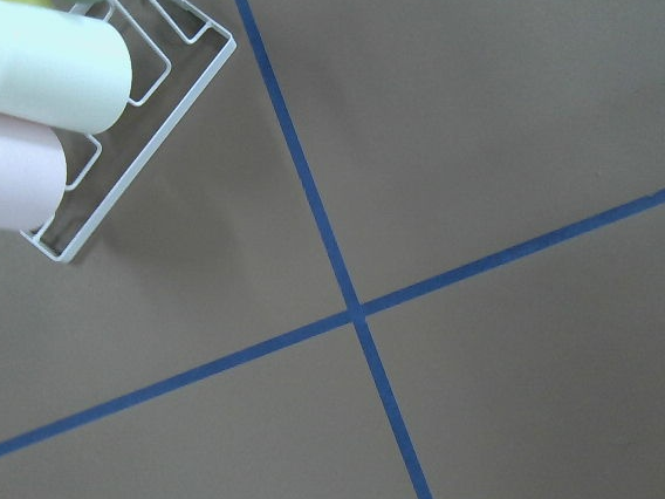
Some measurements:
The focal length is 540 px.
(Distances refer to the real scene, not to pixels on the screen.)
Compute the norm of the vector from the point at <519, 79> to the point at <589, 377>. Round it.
about 22 centimeters
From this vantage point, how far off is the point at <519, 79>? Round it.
about 41 centimeters
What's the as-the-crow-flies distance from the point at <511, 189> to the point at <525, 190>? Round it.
about 1 centimeter
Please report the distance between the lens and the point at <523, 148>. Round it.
about 41 centimeters
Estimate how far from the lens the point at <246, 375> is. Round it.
about 40 centimeters
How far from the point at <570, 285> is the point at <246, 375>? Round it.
about 24 centimeters
